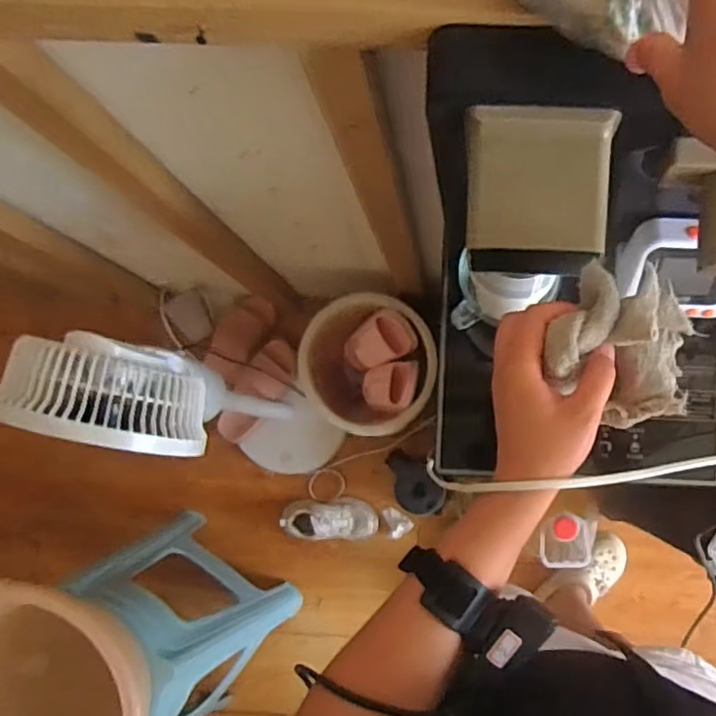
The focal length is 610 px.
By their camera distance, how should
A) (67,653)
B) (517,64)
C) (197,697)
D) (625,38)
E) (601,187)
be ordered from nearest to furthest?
(625,38), (601,187), (517,64), (67,653), (197,697)

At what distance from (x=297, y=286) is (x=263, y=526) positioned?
583 mm

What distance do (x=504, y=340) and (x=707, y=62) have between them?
192mm

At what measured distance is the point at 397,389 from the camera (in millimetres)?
1153

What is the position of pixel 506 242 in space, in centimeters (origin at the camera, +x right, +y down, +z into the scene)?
(11.1, -8.3, 45.4)

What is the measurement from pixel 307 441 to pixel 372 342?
356 mm

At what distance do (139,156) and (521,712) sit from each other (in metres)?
0.736

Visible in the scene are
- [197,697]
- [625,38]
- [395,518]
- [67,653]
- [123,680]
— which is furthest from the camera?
[395,518]

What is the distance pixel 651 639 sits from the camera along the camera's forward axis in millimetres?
1198

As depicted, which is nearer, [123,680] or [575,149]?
[575,149]

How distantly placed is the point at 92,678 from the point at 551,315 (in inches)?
39.41

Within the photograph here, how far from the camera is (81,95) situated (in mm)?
699

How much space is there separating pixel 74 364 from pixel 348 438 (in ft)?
2.512

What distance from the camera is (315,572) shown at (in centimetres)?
137.8

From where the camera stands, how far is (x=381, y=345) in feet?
3.894

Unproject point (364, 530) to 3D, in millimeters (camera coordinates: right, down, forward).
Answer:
(15, 383, 1314)

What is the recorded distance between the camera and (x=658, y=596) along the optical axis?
121.1cm

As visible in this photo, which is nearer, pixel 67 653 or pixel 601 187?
pixel 601 187

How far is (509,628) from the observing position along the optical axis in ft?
1.200

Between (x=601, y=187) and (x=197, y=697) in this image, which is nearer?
(x=601, y=187)

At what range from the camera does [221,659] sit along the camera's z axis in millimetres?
1079

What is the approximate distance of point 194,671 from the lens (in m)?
1.001

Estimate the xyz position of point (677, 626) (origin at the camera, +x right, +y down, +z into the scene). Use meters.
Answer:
(0.720, 0.602, 1.195)
